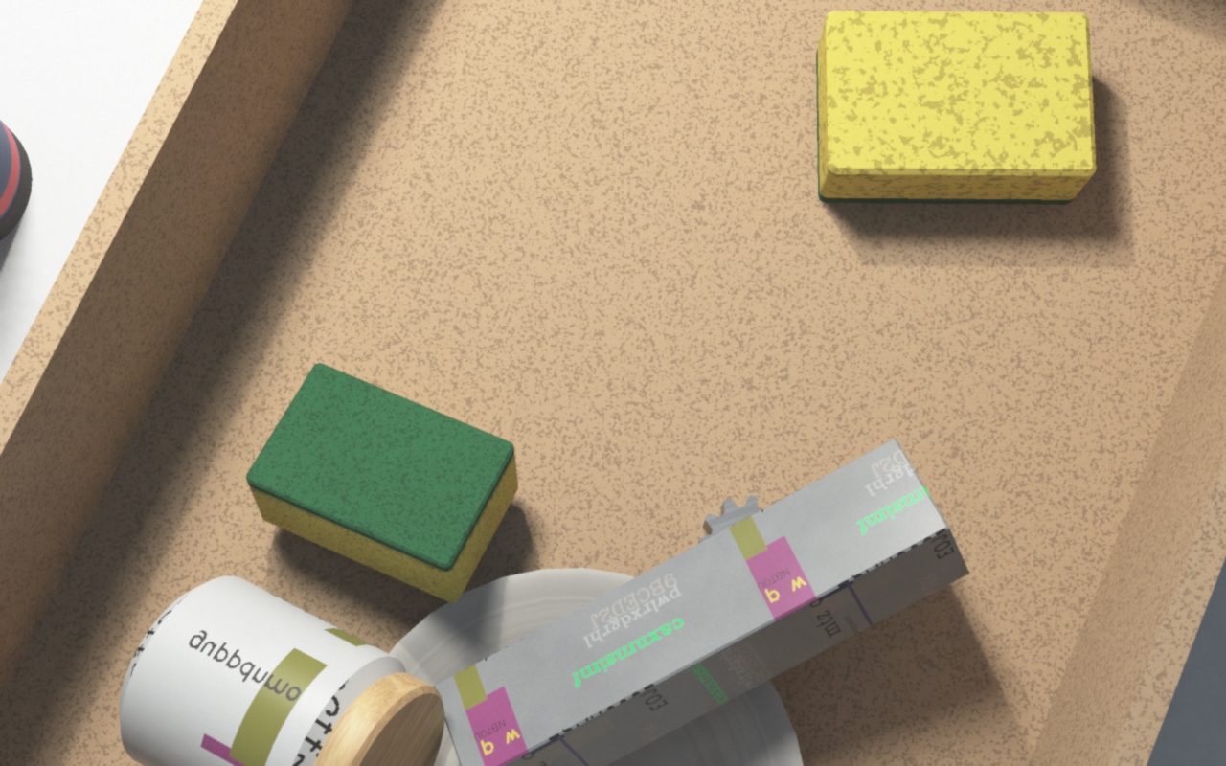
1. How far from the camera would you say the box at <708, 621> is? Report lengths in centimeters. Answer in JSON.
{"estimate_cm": 64.2}
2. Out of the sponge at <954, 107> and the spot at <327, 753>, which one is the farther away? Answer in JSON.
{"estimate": "sponge at <954, 107>"}
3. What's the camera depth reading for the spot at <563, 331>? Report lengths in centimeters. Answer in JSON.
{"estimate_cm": 73.5}
